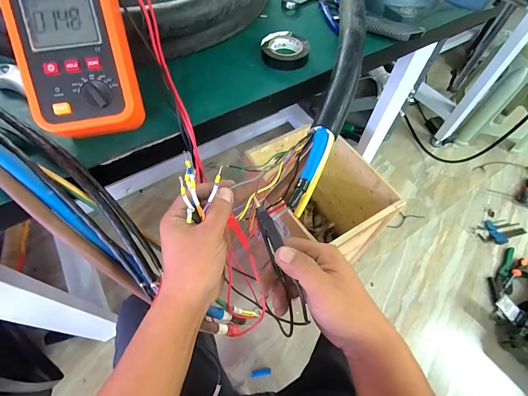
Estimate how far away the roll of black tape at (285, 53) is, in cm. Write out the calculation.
Edges: (260, 49), (310, 49)
Actual size ≈ 7.6 cm
Size in pixels = 310 − 260 = 50 px
Focal length ≈ 280 px
Distance from the camera = focal length × actual size / size in pixels = 280 × 7.6 / 50 = 42.6 cm
